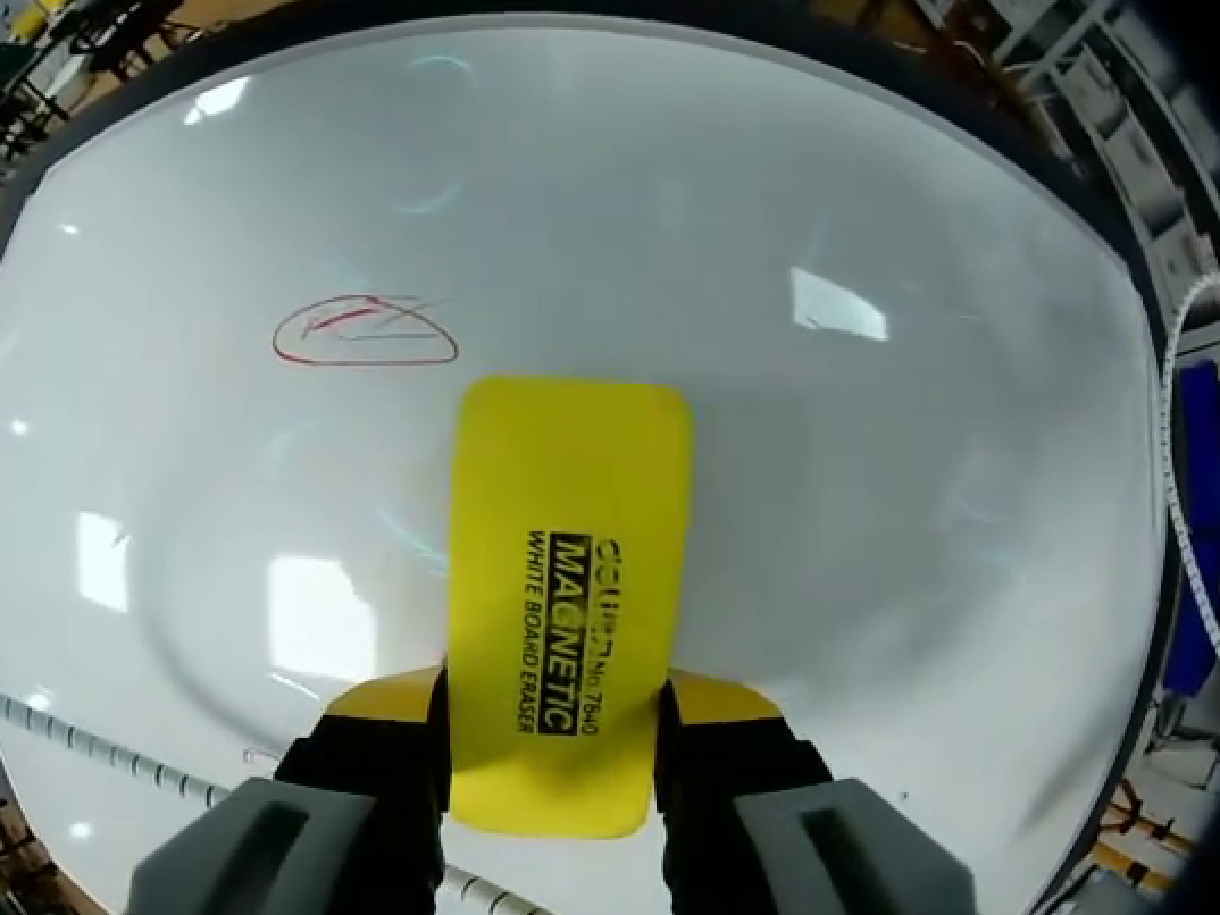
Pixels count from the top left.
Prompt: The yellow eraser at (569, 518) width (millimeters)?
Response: Around 43 mm.

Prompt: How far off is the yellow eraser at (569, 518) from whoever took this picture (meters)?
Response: Around 0.088 m.

